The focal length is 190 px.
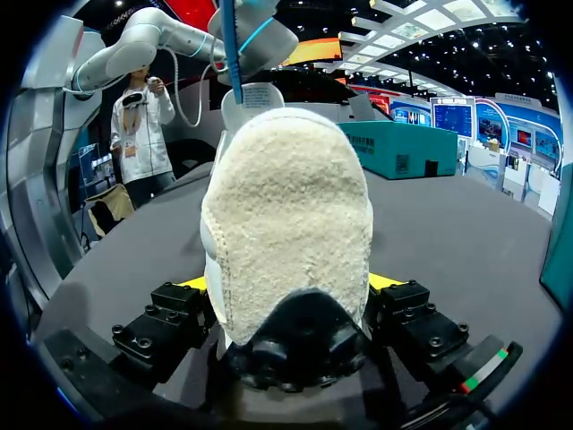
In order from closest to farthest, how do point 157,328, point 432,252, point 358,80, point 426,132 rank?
point 157,328 < point 432,252 < point 426,132 < point 358,80

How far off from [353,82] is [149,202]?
6360mm

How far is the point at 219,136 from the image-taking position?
2.312m

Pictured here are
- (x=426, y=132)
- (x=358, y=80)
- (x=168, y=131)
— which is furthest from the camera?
(x=358, y=80)

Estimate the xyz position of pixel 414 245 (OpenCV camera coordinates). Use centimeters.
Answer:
(13.8, 4.4, 17.5)

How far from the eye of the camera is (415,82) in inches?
177.59

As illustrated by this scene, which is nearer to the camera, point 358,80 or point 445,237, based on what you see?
point 445,237

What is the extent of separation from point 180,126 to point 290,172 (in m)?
2.852

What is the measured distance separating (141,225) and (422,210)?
0.485 meters

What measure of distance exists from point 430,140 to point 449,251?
1.208ft

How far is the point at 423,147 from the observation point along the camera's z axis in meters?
0.383

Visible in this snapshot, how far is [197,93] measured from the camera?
209.5 centimetres

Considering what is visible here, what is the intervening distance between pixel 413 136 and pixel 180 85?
302.6 cm

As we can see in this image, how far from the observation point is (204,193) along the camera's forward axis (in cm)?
40.7

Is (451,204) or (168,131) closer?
(451,204)

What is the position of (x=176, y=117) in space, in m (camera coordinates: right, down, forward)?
(-1.614, -1.258, 2.137)

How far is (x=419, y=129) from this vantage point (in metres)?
0.362

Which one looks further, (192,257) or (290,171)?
(192,257)

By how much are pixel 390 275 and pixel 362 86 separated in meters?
6.329

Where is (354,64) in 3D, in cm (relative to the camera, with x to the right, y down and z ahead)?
(208.0, -456.1, 462.4)

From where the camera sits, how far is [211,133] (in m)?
2.285

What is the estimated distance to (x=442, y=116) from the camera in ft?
13.962

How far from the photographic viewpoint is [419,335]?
0.041m
